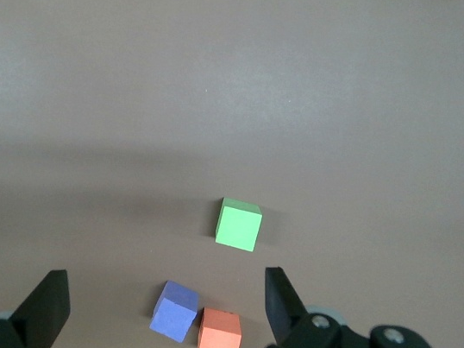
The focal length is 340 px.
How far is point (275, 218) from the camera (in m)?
0.565
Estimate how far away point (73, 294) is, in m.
0.592
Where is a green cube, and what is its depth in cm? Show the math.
Location: (241, 218)
Opposite edges: (233, 246), (244, 202)
Apparent span = sqrt((244 - 233)^2 + (246 - 202)^2) = 45 px
Real span: about 7.0 cm
Depth = focal length * real span / apparent span = 340 * 7.0 / 45 = 52.9 cm
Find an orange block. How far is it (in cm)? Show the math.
Location: (219, 339)
Opposite edges: (199, 332), (241, 334)
Apparent span = sqrt((241 - 199)^2 + (334 - 332)^2) = 42 px
Real span: about 6.6 cm
Depth = focal length * real span / apparent span = 340 * 6.6 / 42 = 53.4 cm
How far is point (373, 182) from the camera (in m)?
0.552
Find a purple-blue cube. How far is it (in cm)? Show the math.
Location: (175, 311)
Opposite edges: (157, 303), (193, 320)
Apparent span = sqrt((193 - 157)^2 + (320 - 303)^2) = 40 px
Real span: about 6.3 cm
Depth = focal length * real span / apparent span = 340 * 6.3 / 40 = 53.5 cm
